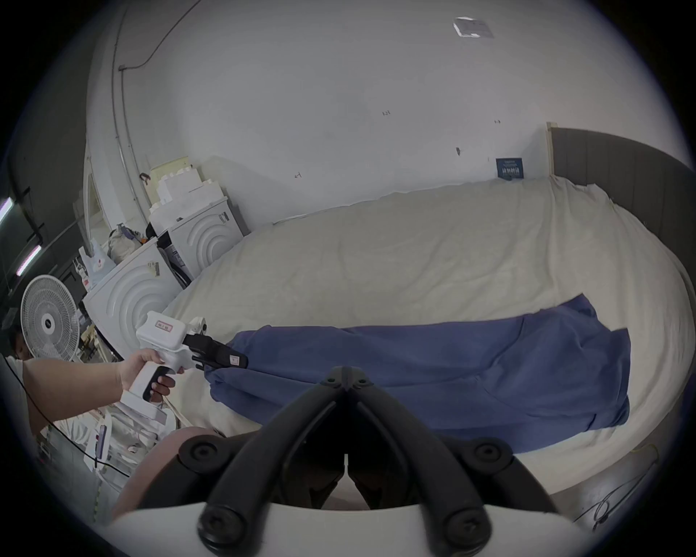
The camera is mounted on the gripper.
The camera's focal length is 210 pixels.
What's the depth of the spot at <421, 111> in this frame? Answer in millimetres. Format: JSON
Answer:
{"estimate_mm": 807}
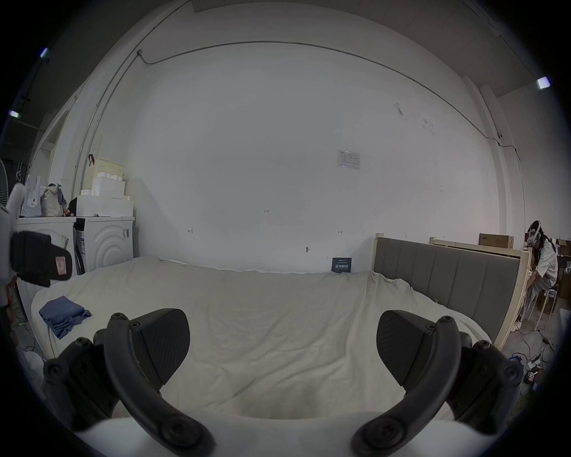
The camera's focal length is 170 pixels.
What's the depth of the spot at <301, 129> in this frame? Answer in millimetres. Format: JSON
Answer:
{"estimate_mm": 1307}
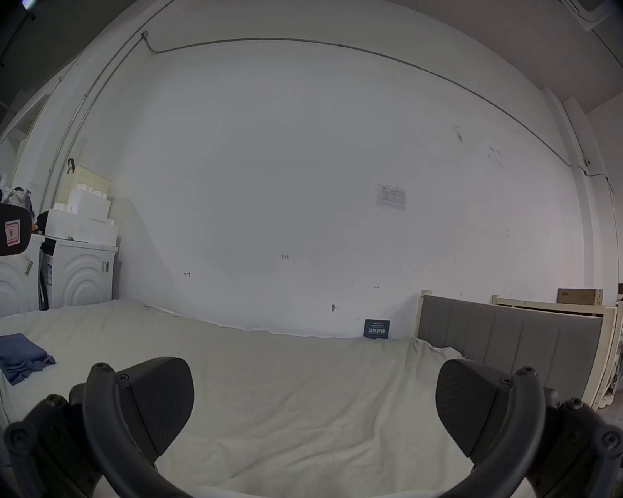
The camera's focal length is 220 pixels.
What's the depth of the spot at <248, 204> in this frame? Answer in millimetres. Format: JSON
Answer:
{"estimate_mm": 1378}
